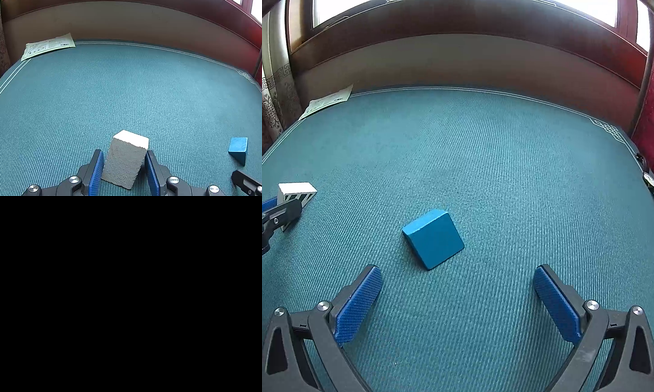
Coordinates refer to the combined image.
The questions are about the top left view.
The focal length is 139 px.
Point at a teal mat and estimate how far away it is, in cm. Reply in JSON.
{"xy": [100, 89], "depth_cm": 19.5}
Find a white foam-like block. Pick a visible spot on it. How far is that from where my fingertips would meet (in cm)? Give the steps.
Where the fingertips would meet: pixel (122, 153), depth ≈ 13.1 cm
White foam-like block: pixel (125, 158), depth ≈ 10.8 cm
Forward = object depth − fingertip depth = 10.8 − 13.1 = -2.3 cm
Right of the fingertips ≈ 0.2 cm
Down from the fingertips ≈ -0.2 cm
Total distance = √(forward² + right² + down²) = √((-2.3)² + 0.2² + (-0.2)²) = 2.3 cm
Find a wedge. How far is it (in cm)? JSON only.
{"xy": [238, 148], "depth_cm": 12.9}
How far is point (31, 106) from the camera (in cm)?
16.3
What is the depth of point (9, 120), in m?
0.14
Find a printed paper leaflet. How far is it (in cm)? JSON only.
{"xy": [48, 45], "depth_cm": 28.9}
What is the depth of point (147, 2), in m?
0.29
